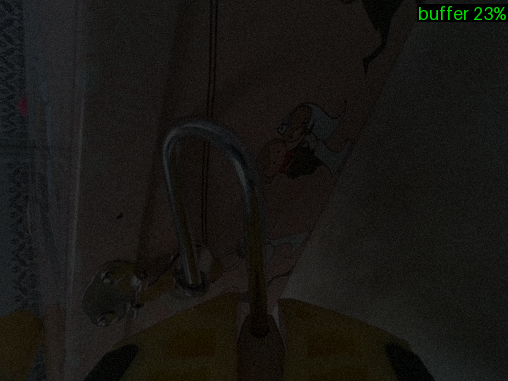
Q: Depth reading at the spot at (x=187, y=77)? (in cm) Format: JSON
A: {"value_cm": 6.6}
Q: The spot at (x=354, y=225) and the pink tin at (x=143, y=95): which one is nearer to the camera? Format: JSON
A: {"value": "pink tin at (x=143, y=95)"}
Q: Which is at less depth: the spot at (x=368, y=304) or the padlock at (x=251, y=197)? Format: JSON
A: {"value": "padlock at (x=251, y=197)"}
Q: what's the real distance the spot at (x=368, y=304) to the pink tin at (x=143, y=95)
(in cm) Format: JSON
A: {"value_cm": 9.5}
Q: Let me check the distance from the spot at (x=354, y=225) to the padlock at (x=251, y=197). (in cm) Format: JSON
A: {"value_cm": 5.6}
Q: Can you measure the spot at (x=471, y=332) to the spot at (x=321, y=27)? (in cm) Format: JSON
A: {"value_cm": 8.8}
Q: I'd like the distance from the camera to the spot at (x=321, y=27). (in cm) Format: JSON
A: {"value_cm": 7.5}
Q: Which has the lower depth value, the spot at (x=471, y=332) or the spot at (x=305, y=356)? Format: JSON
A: {"value": "spot at (x=305, y=356)"}
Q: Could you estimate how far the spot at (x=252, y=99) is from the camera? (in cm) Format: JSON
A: {"value_cm": 7.7}
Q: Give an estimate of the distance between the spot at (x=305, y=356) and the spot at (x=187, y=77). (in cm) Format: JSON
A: {"value_cm": 6.1}
